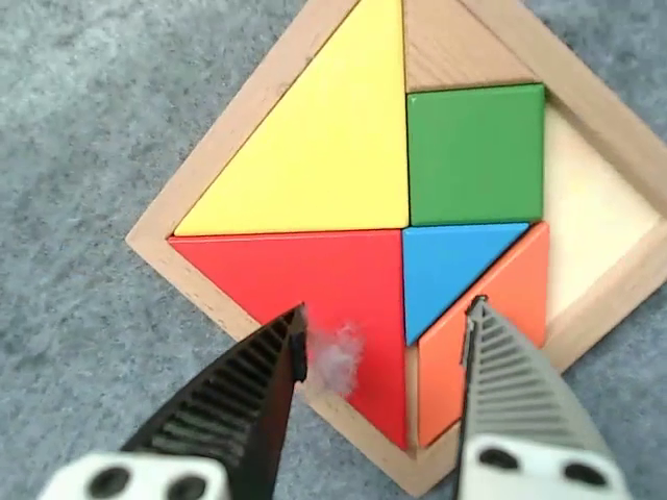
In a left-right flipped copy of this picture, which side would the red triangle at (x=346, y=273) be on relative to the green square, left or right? Right
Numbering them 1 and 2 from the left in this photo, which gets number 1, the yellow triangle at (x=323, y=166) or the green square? The yellow triangle
